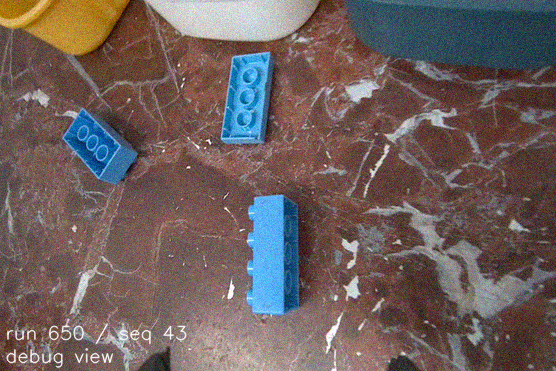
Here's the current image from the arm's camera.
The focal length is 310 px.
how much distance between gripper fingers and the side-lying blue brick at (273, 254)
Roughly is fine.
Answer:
The gap is 9 centimeters.
